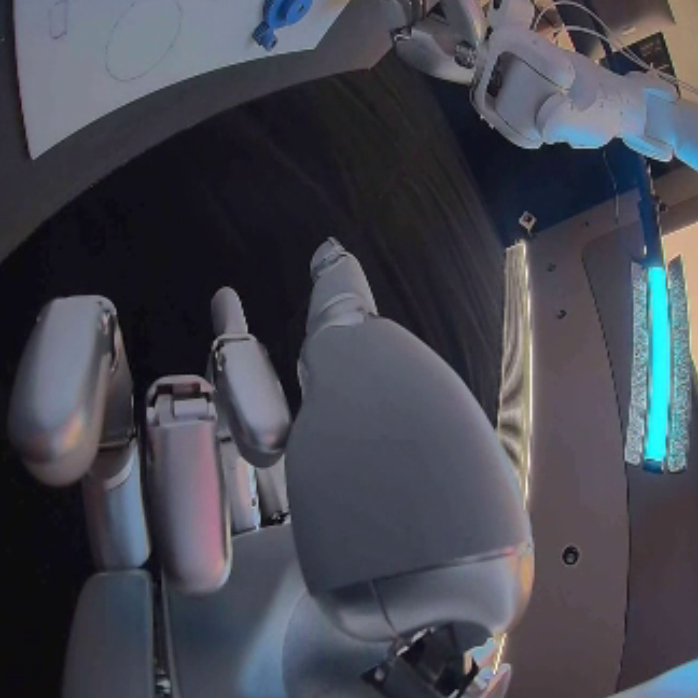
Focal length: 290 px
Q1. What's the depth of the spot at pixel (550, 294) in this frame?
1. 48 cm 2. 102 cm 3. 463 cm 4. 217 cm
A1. 4. 217 cm

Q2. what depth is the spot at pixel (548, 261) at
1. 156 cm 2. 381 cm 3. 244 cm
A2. 3. 244 cm

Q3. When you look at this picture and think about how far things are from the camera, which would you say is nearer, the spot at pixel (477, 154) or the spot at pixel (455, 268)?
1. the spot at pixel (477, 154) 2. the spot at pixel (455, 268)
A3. 2. the spot at pixel (455, 268)

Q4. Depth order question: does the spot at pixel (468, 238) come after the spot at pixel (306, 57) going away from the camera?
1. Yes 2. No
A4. 1. Yes

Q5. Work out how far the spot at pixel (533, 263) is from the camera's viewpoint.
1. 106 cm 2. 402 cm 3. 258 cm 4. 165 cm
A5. 3. 258 cm

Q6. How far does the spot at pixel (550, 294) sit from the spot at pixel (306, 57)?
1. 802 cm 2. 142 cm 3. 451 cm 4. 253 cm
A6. 4. 253 cm

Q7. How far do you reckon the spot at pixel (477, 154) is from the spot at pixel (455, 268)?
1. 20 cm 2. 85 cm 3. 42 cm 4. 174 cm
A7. 4. 174 cm

